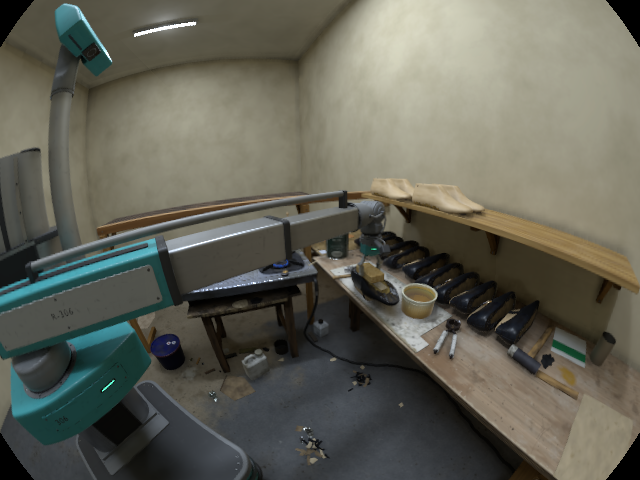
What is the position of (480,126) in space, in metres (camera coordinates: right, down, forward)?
(0.643, -0.455, 0.660)

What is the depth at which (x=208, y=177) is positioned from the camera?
7.705 ft

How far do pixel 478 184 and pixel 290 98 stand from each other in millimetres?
2499

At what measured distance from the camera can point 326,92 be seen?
70.42 inches

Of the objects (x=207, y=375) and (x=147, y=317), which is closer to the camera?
(x=207, y=375)

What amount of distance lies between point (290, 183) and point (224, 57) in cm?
187.2

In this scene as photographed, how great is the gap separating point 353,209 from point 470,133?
0.67 meters

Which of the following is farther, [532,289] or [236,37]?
[236,37]

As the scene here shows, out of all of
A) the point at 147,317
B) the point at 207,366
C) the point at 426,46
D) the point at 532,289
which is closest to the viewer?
the point at 532,289

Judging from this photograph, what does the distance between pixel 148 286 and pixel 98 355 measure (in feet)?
0.64

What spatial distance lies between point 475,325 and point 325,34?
2.51m

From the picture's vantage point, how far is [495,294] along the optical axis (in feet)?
2.12

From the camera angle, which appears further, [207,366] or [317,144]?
[317,144]

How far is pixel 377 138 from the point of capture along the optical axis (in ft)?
4.26

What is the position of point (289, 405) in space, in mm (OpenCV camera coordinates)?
(-137, 742, 814)

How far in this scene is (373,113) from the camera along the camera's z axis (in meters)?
1.27

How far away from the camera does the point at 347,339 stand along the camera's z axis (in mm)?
1239

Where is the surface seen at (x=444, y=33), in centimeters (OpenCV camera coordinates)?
(58.1, -96.3, 61.3)

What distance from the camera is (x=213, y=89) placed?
2.03m

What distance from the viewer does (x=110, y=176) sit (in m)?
1.80

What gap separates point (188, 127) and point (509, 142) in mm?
2842

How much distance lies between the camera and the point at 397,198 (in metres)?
0.85

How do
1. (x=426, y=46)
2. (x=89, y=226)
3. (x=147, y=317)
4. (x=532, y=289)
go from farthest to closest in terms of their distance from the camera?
(x=89, y=226)
(x=147, y=317)
(x=426, y=46)
(x=532, y=289)
